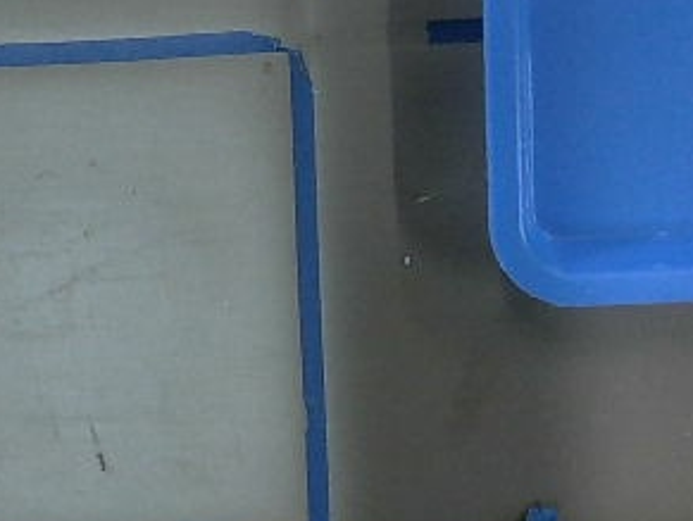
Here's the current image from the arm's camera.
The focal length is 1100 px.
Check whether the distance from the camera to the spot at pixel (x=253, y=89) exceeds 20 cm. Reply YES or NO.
YES
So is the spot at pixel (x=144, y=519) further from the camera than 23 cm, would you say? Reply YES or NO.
YES
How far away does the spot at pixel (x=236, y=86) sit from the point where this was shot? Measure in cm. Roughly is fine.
approx. 49 cm
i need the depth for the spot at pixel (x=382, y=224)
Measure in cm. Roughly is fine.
approx. 51 cm
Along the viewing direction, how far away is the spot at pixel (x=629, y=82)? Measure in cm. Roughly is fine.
approx. 50 cm
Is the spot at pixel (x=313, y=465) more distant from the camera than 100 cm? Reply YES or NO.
NO
